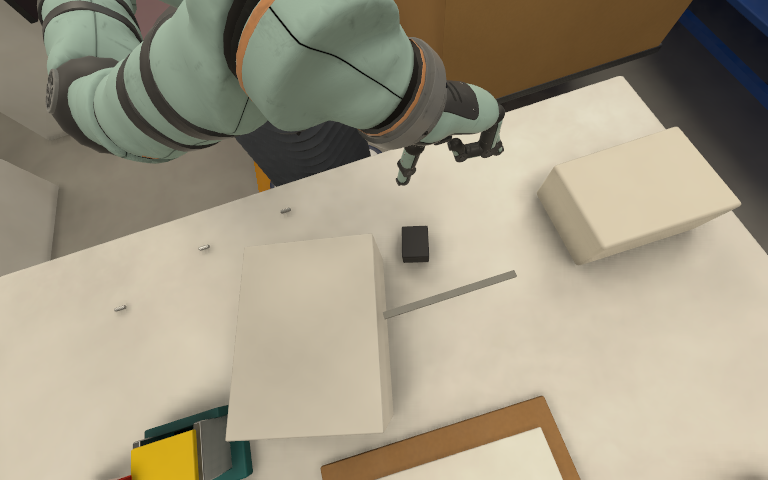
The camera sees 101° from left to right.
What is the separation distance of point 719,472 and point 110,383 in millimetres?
810

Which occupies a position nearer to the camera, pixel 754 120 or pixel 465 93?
pixel 465 93

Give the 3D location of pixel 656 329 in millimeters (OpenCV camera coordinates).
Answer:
(362, 119, 422)

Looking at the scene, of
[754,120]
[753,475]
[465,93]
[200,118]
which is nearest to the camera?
[200,118]

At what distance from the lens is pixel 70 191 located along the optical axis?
181.3 centimetres

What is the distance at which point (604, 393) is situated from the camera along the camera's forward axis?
0.40 m

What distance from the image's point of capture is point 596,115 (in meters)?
0.55

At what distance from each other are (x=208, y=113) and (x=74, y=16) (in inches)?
11.35

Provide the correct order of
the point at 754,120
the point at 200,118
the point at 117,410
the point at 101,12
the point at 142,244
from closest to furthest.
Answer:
the point at 200,118 → the point at 101,12 → the point at 117,410 → the point at 142,244 → the point at 754,120

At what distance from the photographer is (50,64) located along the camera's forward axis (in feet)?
0.96

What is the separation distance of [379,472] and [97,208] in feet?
6.96

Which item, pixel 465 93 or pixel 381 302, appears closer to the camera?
pixel 465 93

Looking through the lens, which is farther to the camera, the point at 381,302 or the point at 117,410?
the point at 117,410

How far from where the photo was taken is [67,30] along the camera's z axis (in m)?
0.30

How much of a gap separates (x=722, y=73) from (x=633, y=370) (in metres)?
2.05

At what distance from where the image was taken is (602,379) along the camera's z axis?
1.343ft

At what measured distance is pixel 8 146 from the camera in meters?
2.00

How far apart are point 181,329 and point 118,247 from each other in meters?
0.21

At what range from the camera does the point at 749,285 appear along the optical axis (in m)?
0.43

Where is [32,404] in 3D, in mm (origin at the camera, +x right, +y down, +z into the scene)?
(-538, 252, 486)

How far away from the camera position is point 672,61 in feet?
5.38

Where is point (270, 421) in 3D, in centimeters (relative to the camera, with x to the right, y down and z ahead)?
(-12.0, 19.2, 33.7)

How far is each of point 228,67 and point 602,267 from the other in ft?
1.68
